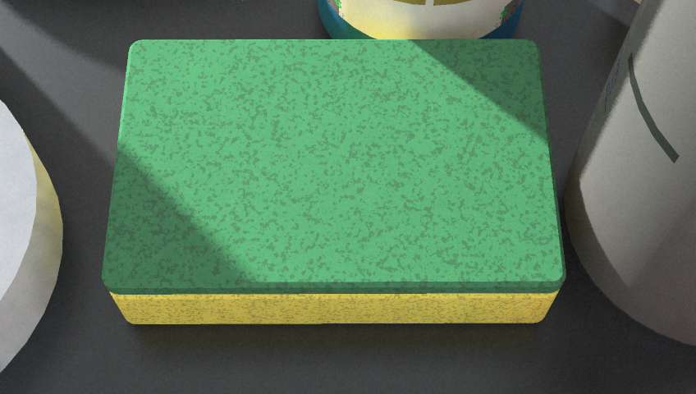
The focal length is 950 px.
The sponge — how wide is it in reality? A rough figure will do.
7 centimeters
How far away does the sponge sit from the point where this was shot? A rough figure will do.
23 centimeters
